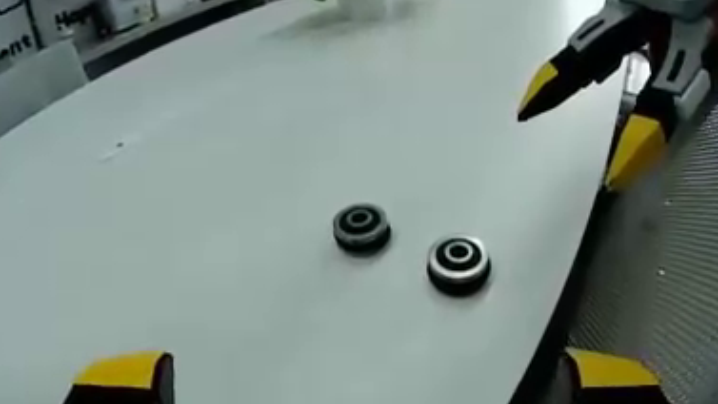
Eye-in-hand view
Grasp planning: width of the small metal wheel at column 459, row 267?
A: 1.7 in
B: 3.6 in
A
Depth reading at the small metal wheel at column 459, row 267?
A: 10.3 in
B: 5.8 in
C: 1.9 in
D: 3.3 in
A
